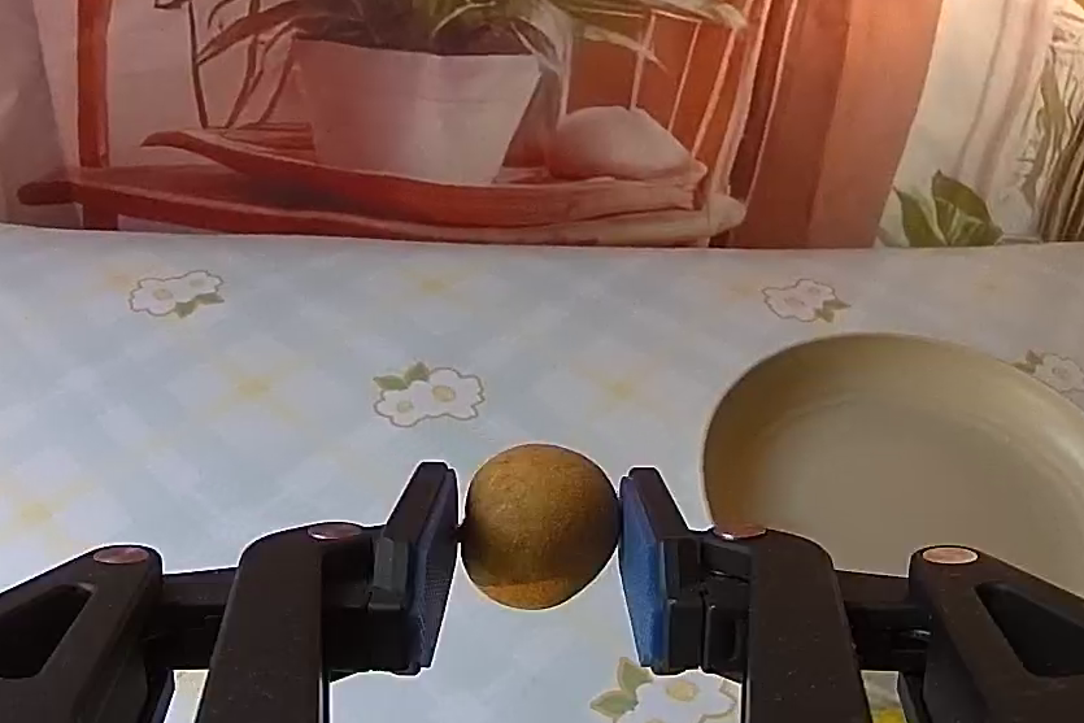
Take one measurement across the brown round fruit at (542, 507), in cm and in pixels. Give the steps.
Actual size ≈ 2.5 cm
Edge pixels: (542, 444), (542, 610)
Apparent size = 610 - 444 = 166 px
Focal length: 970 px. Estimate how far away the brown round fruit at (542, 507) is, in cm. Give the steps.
Depth = focal length × actual size / apparent size = 970 × 2.5 / 166 = 14.6 cm
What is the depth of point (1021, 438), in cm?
37.9
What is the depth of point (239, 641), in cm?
7.7
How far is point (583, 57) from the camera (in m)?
0.559
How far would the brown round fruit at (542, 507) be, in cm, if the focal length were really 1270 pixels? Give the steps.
Depth = focal length × actual size / apparent size = 1270 × 2.5 / 166 = 19.1 cm
